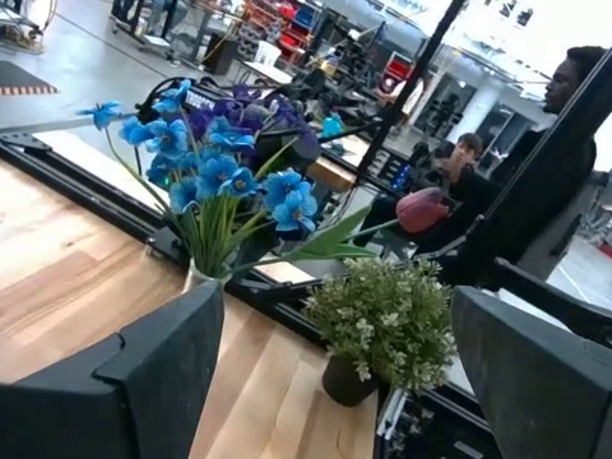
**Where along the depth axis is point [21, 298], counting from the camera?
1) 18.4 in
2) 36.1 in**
1) 18.4 in

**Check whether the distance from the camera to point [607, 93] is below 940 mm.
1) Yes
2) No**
1) Yes

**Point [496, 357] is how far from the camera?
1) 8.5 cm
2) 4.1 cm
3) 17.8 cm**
1) 8.5 cm

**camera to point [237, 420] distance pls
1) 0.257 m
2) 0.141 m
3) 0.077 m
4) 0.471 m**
4) 0.471 m

